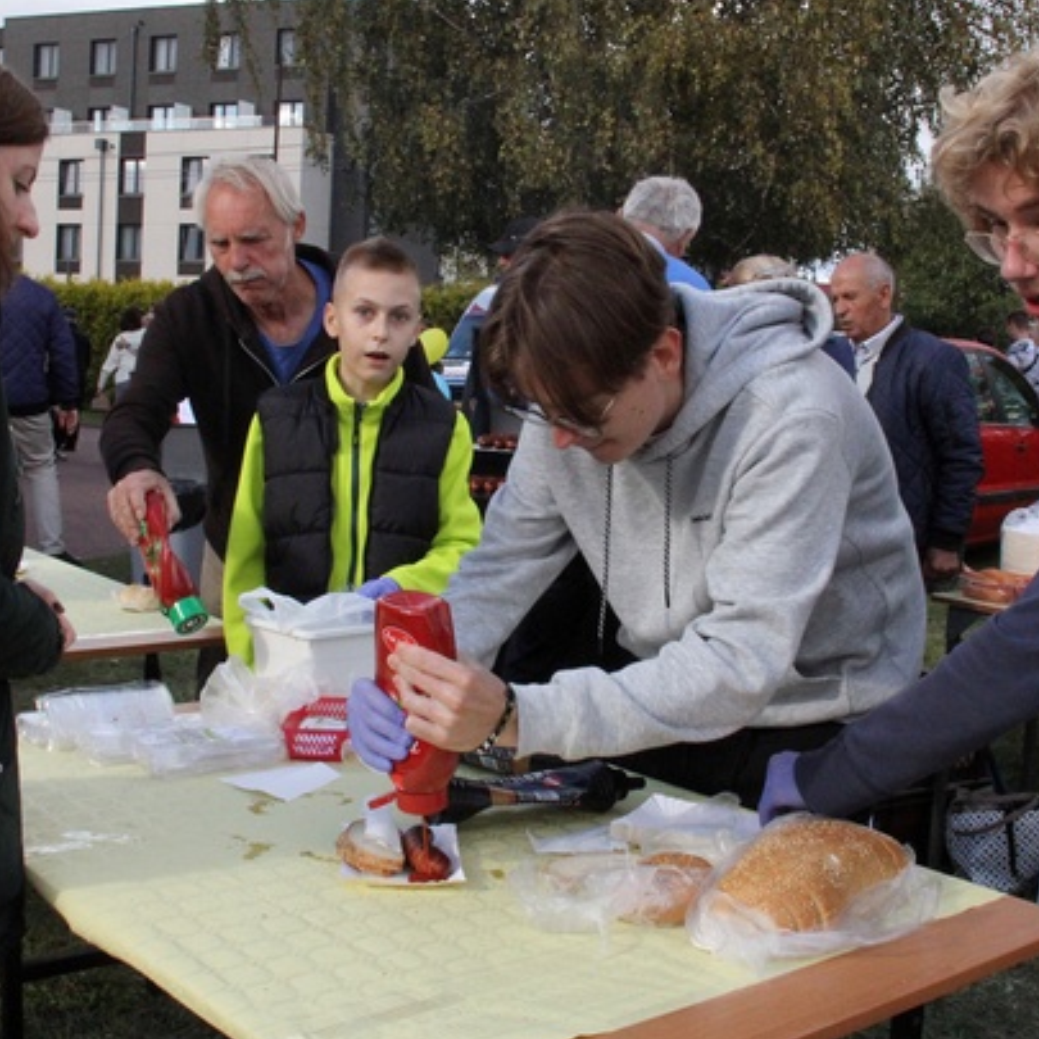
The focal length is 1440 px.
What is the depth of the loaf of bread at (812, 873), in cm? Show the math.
Edge pixels: (713, 890), (912, 857)
True size ≈ 21.8 cm
Apparent size = sqrt((912 - 713)^2 + (890 - 857)^2) = 202 px
Distance from the camera = focal length * true size / apparent size = 1440 * 21.8 / 202 = 155.4 cm
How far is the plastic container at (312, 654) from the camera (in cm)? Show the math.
Edge pixels: (254, 658), (374, 658)
True size ≈ 19.9 cm
Apparent size = 374 - 254 = 120 px
Distance from the camera = focal length * true size / apparent size = 1440 * 19.9 / 120 = 238.8 cm
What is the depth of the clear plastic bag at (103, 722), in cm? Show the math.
Edge pixels: (32, 724), (175, 712)
True size ≈ 23.8 cm
Apparent size = sqrt((175 - 32)^2 + (724 - 712)^2) = 144 px
Distance from the camera = focal length * true size / apparent size = 1440 * 23.8 / 144 = 238.0 cm
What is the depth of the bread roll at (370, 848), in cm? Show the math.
Edge pixels: (336, 848), (402, 848)
True size ≈ 8.0 cm
Apparent size = 402 - 336 = 66 px
Distance from the camera = focal length * true size / apparent size = 1440 * 8.0 / 66 = 174.5 cm
